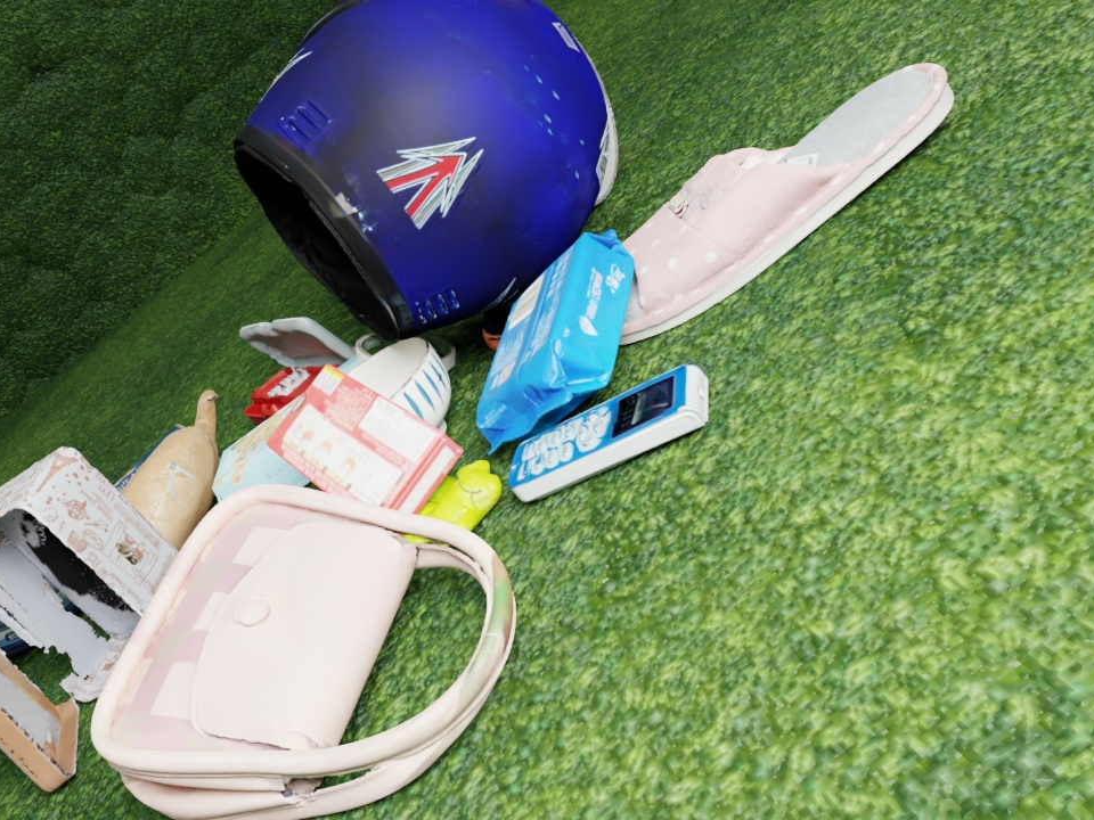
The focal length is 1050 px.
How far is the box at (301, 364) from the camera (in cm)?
105.8
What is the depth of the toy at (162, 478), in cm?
94.8
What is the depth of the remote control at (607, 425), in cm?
60.9
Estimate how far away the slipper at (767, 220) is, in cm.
69.6
